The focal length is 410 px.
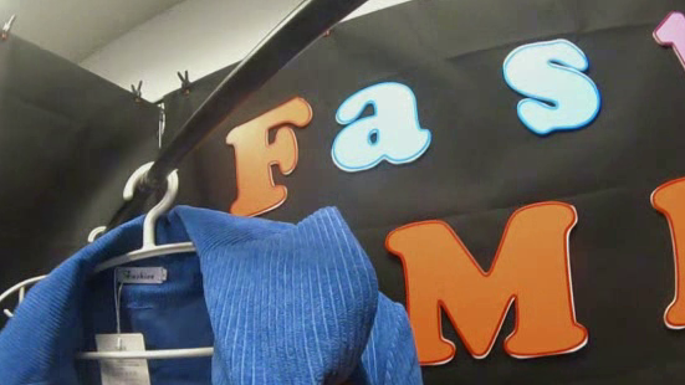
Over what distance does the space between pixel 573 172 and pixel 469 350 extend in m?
0.418

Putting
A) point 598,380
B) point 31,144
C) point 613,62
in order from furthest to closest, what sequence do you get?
point 31,144, point 613,62, point 598,380

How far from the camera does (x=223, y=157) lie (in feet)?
3.686

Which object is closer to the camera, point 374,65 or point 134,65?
point 374,65

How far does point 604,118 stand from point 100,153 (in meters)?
1.411

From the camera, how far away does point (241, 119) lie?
3.698 feet

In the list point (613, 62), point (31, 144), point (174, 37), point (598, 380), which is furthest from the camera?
point (174, 37)

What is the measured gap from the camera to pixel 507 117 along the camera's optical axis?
0.750 meters

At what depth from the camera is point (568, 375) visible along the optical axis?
21.70 inches

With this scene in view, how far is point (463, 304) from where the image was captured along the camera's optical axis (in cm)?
68.5

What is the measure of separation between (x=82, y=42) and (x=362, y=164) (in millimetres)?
2235

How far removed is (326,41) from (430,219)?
66.1cm

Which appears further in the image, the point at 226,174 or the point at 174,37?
the point at 174,37

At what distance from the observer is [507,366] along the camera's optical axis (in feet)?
2.009

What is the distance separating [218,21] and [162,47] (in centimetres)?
36.9

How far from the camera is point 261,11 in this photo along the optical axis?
5.110 feet

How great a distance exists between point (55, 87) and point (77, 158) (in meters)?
0.307

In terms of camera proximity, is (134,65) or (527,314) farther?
(134,65)

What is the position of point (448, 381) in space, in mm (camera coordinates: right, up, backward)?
(208, -397, -654)

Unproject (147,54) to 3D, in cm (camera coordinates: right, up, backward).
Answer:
(-102.8, 86.6, -185.1)

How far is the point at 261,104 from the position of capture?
3.627 ft

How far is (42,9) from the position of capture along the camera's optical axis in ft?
5.105

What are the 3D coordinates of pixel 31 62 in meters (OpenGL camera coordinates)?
(-1.035, 0.525, -0.983)
